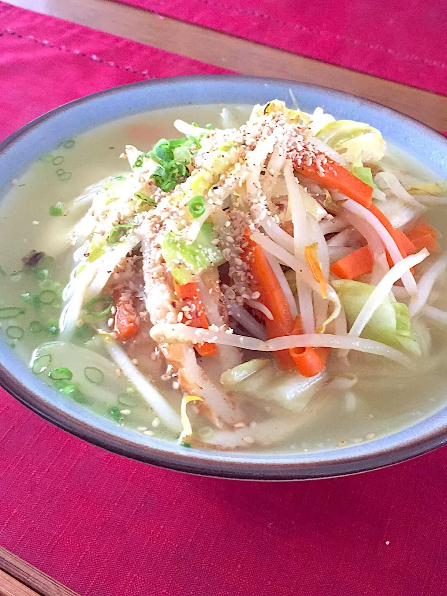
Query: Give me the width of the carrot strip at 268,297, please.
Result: approx. 1.0 cm
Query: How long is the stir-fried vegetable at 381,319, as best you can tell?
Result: approx. 4.5 cm
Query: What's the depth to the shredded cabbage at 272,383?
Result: approx. 32.0 cm
